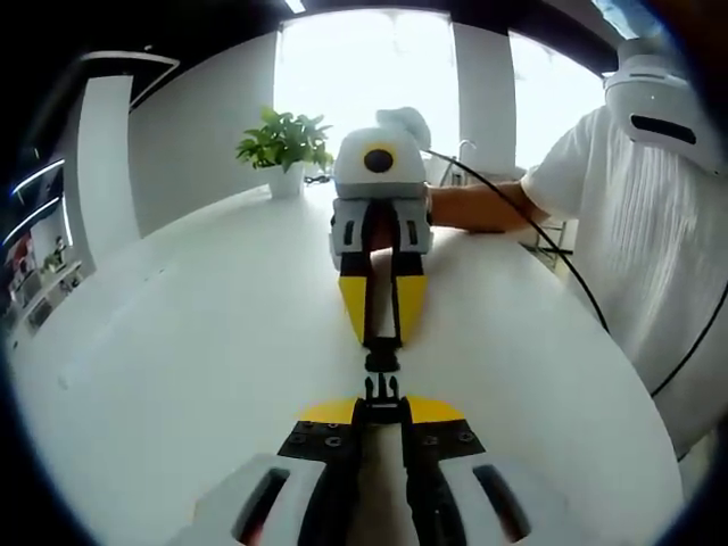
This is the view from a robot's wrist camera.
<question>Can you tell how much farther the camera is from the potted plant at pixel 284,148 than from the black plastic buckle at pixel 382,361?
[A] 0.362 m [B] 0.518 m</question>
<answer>[B] 0.518 m</answer>
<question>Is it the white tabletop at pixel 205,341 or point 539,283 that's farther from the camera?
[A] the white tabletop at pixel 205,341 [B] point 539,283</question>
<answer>[B] point 539,283</answer>
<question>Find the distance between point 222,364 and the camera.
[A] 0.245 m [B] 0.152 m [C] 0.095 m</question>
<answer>[B] 0.152 m</answer>
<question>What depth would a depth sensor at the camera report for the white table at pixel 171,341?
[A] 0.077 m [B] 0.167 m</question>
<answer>[B] 0.167 m</answer>
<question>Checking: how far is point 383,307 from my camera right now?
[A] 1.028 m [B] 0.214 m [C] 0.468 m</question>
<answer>[B] 0.214 m</answer>
